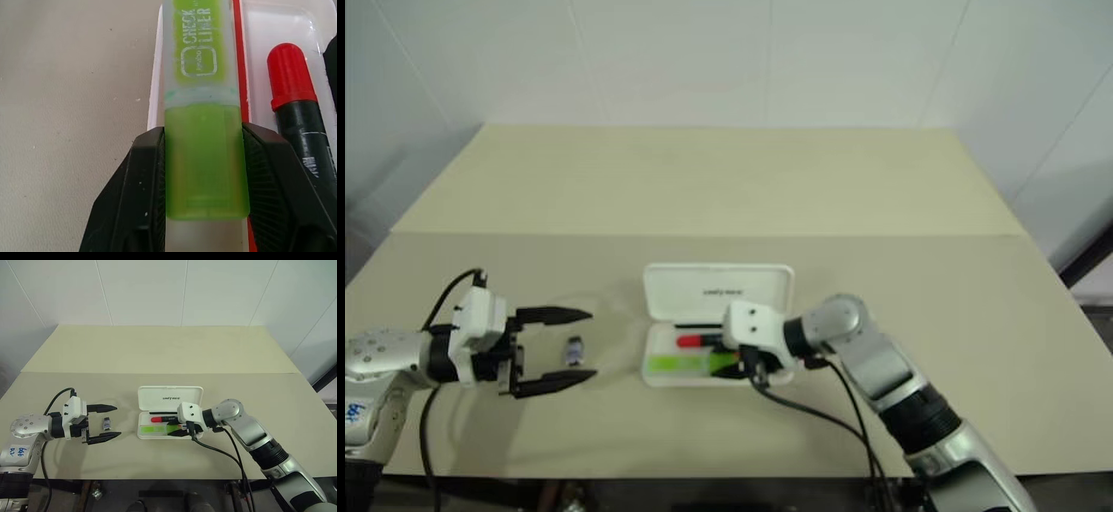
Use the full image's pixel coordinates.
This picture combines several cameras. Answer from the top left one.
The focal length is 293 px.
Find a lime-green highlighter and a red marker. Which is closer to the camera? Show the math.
Lime-green highlighter: at (201, 81), depth ≈ 9.5 cm
Red marker: at (294, 87), depth ≈ 12.6 cm
Depths: 9.5 < 12.6
Answer: lime-green highlighter
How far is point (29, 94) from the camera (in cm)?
13.3
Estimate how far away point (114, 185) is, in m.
0.07
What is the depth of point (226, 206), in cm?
8.3
